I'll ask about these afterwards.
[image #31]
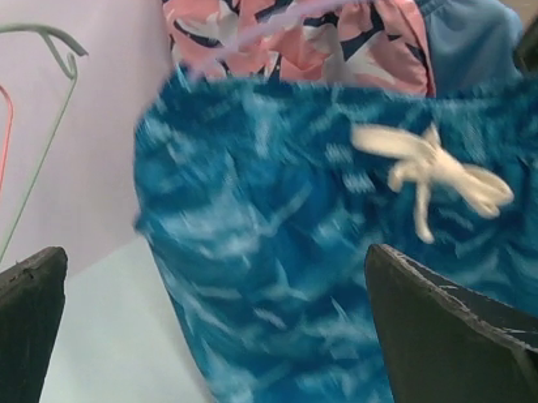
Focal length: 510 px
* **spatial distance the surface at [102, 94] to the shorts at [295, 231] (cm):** 42.1
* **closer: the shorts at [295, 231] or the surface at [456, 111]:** surface at [456, 111]
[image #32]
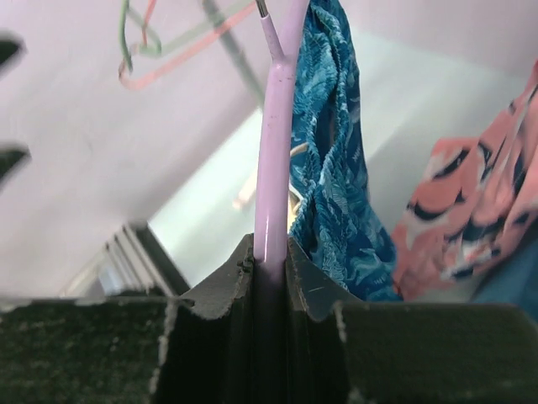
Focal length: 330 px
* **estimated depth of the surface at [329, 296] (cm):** 7.9
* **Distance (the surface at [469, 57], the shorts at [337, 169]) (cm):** 61.1
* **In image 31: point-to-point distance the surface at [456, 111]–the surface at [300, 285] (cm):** 17.2
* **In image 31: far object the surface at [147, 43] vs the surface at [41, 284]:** surface at [147, 43]
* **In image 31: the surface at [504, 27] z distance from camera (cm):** 41.5
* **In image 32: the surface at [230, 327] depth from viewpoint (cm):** 5.7
